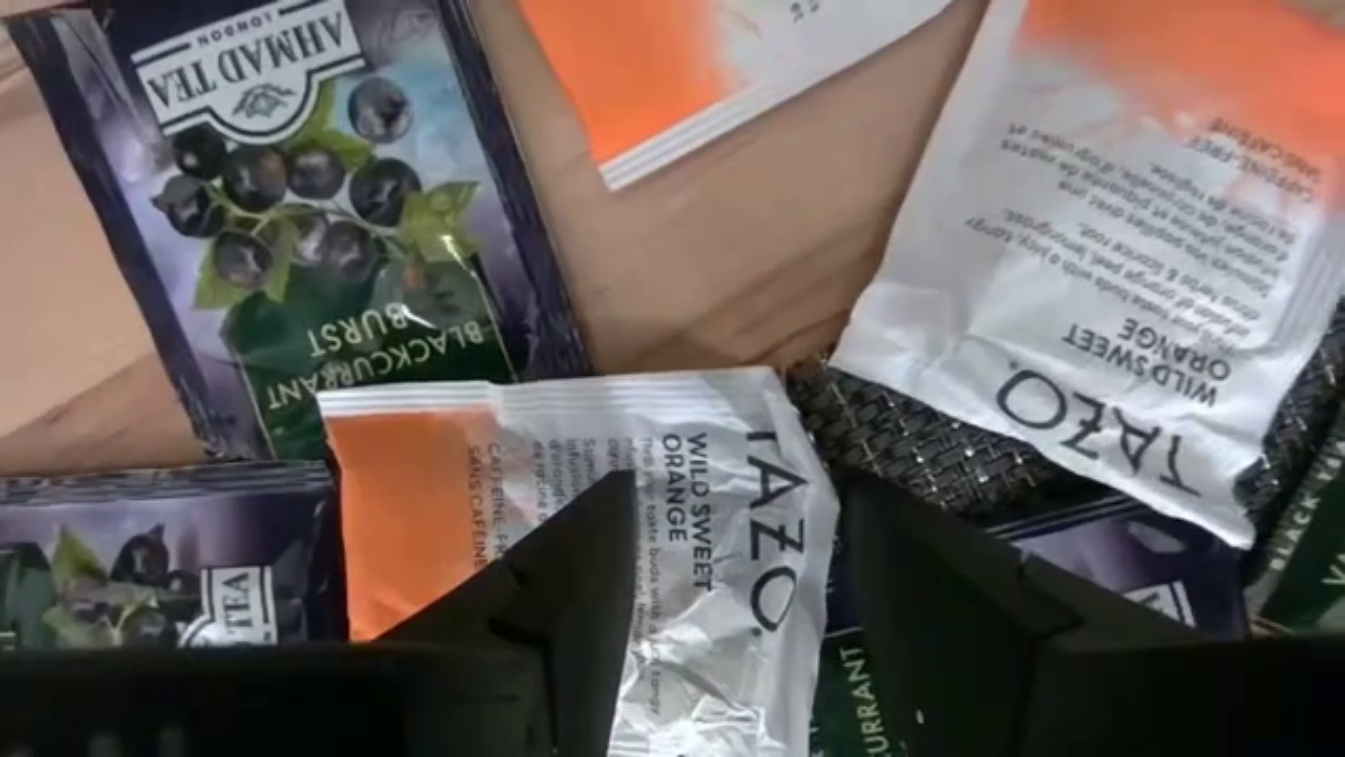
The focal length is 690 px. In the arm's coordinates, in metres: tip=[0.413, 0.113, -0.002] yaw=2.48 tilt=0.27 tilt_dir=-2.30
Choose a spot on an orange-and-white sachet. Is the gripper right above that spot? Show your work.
Orange-and-white sachet: pixel (726, 547)
Going straight down, the gripper lands at: (748, 495)
Offset right in the picture ≈ -0.004 m
Offset up in the picture ≈ -0.006 m
Picture right, in the arm's axes = (cos(yaw), sin(yaw)) = (cos(2.48), sin(2.48)) = (-0.789, 0.614)
Picture up, in the arm's axes = (-sin(yaw), cos(yaw)) = (-0.614, -0.789)
Move = offset right × picture right + offset up × picture up = -0.004 × (-0.789, 0.614) + (-0.006) × (-0.614, -0.789) = (0.007, 0.002) m
Target = tip + move = (0.413, 0.113) + (0.007, 0.002) = (0.420, 0.115) m
Length of the move = √(0.007² + 0.002²) = 0.007 m
Lined up (within 0.02 m)? 0.007 < 0.02, so yes
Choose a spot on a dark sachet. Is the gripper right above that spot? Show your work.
Dark sachet: pixel (295, 211)
Going straight down, the gripper lands at: (748, 495)
Offset right in the picture ≈ -0.070 m
Offset up in the picture ≈ 0.044 m
Picture right, in the arm's axes = (cos(yaw), sin(yaw)) = (cos(2.48), sin(2.48)) = (-0.789, 0.614)
Picture up, in the arm's axes = (-sin(yaw), cos(yaw)) = (-0.614, -0.789)
Move = offset right × picture right + offset up × picture up = -0.070 × (-0.789, 0.614) + 0.044 × (-0.614, -0.789) = (0.028, -0.078) m
Target = tip + move = (0.413, 0.113) + (0.028, -0.078) = (0.441, 0.035) m
Length of the move = √(0.028² + (-0.078)²) = 0.083 m
Lined up (within 0.02 m)? 0.083 ≥ 0.02, so no
